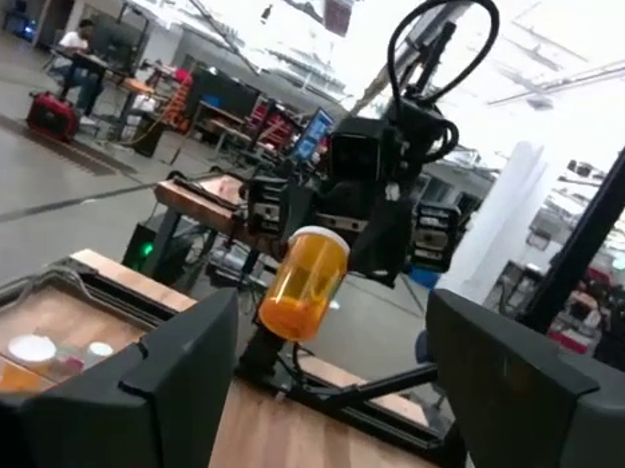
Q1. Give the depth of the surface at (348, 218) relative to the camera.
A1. 39.2 centimeters or so.

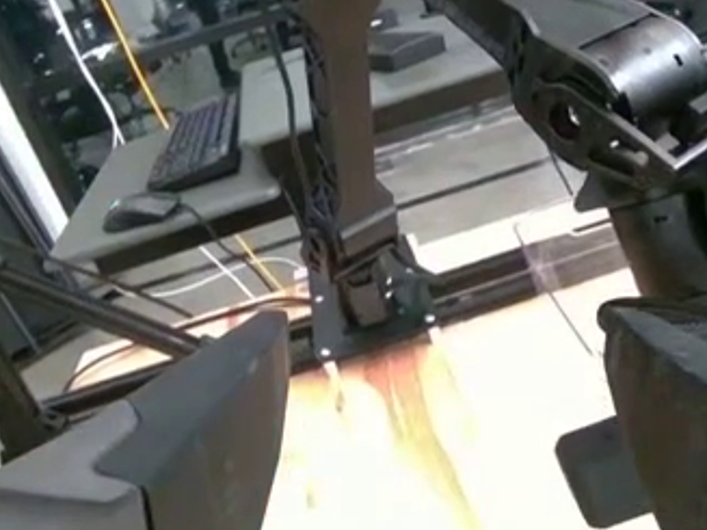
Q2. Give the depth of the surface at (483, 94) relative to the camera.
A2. 100.5 centimeters or so.

